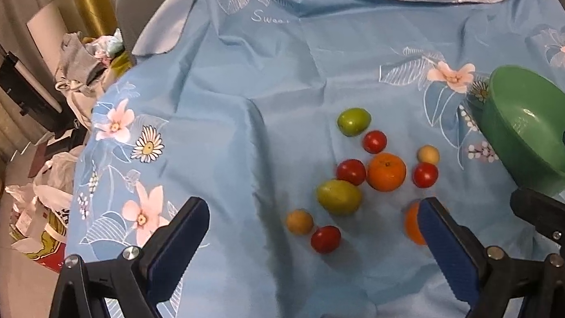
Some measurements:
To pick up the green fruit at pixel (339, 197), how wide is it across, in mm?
Approximately 44 millimetres
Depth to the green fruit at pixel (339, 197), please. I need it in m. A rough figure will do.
Approximately 0.23 metres
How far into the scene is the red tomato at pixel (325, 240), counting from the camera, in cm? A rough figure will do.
Approximately 21 centimetres
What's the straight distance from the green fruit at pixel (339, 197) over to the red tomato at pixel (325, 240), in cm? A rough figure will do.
Approximately 4 centimetres
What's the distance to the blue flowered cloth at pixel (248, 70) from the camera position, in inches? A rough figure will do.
Approximately 16 inches
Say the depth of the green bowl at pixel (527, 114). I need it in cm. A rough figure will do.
Approximately 30 centimetres
